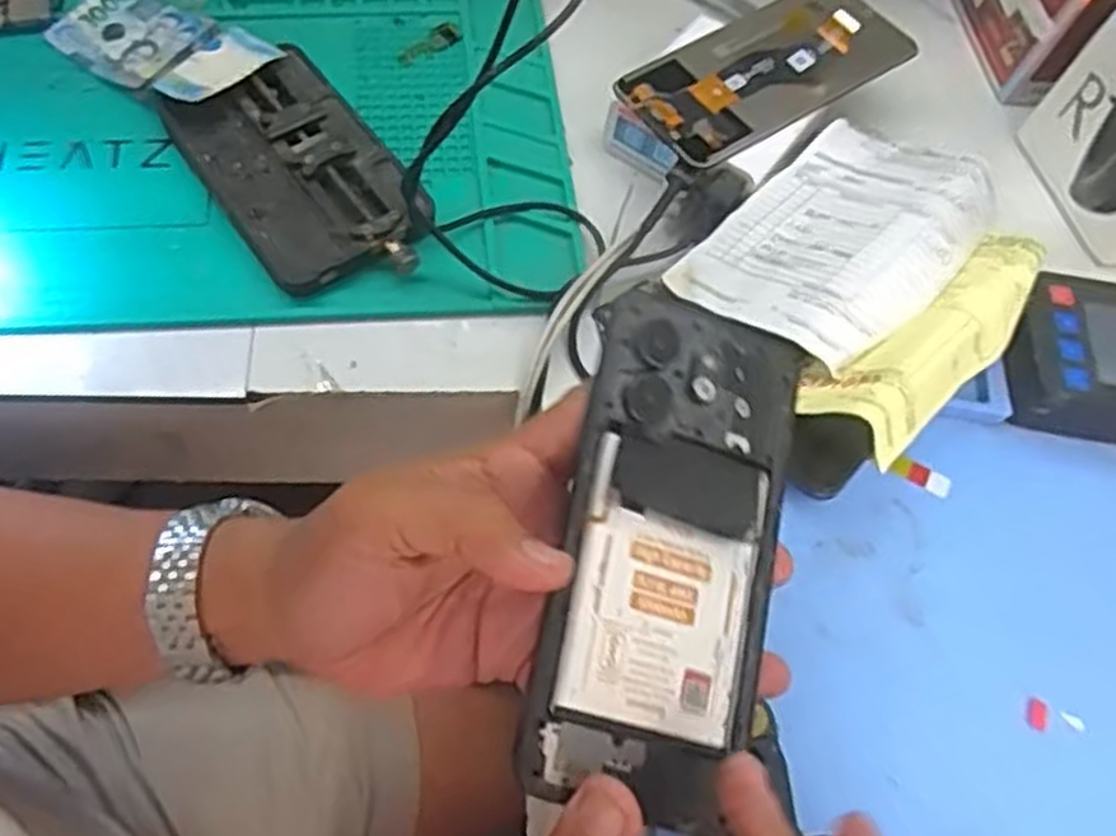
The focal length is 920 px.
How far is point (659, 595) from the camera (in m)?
0.30
